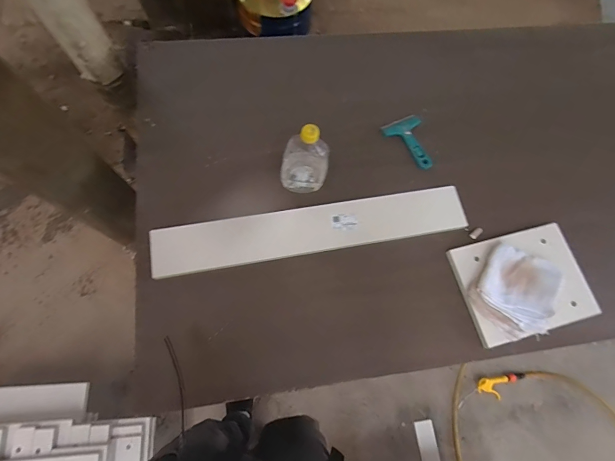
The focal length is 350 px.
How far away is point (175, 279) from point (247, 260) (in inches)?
5.72

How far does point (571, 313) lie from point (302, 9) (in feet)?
3.82

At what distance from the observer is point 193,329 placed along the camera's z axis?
2.188 feet

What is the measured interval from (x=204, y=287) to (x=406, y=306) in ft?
1.33

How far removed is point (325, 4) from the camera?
66.96 inches

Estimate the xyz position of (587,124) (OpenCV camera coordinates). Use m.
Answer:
(0.680, -0.257, 0.844)

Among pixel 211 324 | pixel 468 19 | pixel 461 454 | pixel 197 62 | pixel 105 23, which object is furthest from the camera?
pixel 468 19

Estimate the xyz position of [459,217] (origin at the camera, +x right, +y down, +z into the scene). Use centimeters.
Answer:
(33.3, -2.9, 75.9)

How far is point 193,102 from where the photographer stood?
798 mm

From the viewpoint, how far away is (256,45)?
874 millimetres

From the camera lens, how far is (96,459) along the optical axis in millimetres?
881

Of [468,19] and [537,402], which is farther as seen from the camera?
[468,19]

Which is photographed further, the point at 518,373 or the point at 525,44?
the point at 518,373

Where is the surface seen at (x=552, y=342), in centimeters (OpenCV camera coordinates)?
(48.7, 22.2, 69.0)

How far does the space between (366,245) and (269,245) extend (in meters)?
0.20

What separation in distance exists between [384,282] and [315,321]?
0.533 ft

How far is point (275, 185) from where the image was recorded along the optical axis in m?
0.77

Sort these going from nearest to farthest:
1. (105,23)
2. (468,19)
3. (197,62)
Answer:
(197,62) → (105,23) → (468,19)

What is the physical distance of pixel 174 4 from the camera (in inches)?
59.66

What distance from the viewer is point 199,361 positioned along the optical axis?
0.65 m

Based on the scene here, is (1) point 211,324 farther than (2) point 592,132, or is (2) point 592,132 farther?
(2) point 592,132

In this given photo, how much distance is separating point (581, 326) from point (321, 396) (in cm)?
83.9

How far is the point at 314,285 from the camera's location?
70.7cm
